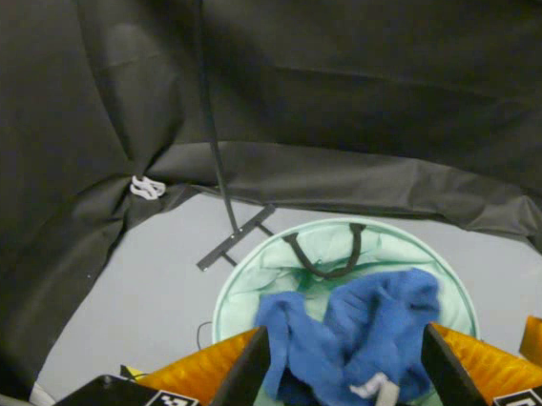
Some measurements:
(1) What's the camera depth reading for the grey floor located at (142, 299) (cm)?
Solution: Looks like 70.0 centimetres.
(2) Which is the more faraway one, the thin black rack pole located at (198, 43) or the spot at pixel (216, 242)?
Solution: The spot at pixel (216, 242) is more distant.
(3) the depth at the mint-green laundry hamper located at (233, 286) (cm)?
Solution: Around 38.8 centimetres.
(4) Quick check: how far is the spot at pixel (240, 156) from the thin black rack pole located at (198, 43) (cm)?
Solution: About 42.4 centimetres, straight-line.
(5) Which sits further from the lens, the spot at pixel (512, 194) or the spot at pixel (536, 371)?
Solution: Looks like the spot at pixel (512, 194).
(6) Which one's nearer, the spot at pixel (240, 156) or the spot at pixel (454, 399)?
Solution: Going with the spot at pixel (454, 399).
